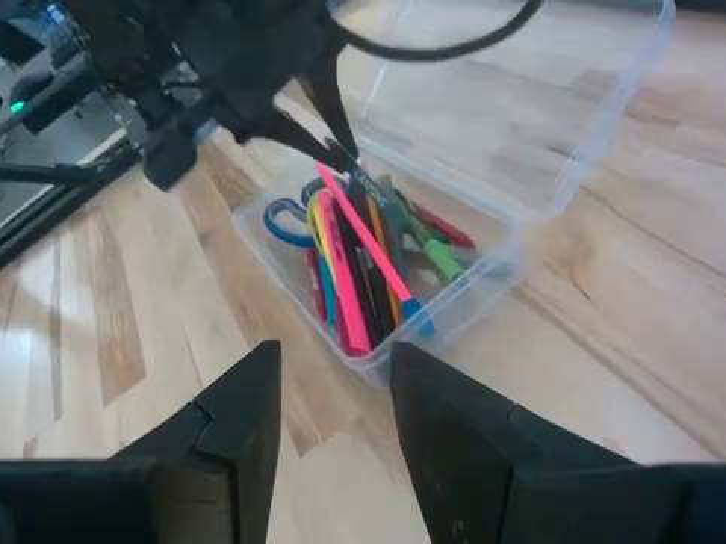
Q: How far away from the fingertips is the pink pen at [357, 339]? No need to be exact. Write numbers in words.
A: Eighteen centimetres.
